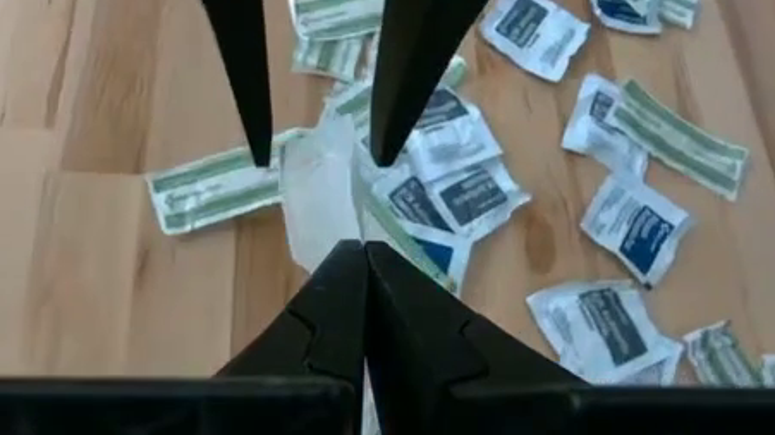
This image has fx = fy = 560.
To set a sponge in the opposite half of the image from the green-striped bandage packet located at 703,157, should the robot put it in the right or left half? Answer: left
If this picture were rotated 90 degrees clockwise, which of the white antiseptic pad packet located at 634,224 or the green-striped bandage packet located at 703,157 would be further left? Answer: the white antiseptic pad packet
After flipping this image so left swaps with right, is the green-white strip packet located at 715,355 on the left or right? Answer: left
